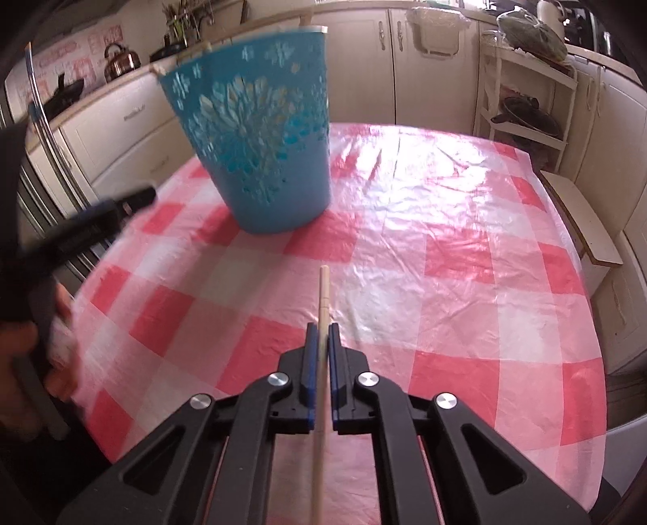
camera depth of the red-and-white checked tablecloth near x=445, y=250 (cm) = 17.6
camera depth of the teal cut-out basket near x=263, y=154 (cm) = 15.0
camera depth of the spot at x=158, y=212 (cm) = 27.6
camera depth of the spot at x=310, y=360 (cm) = 9.3
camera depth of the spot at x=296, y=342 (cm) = 14.9
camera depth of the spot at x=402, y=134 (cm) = 30.9
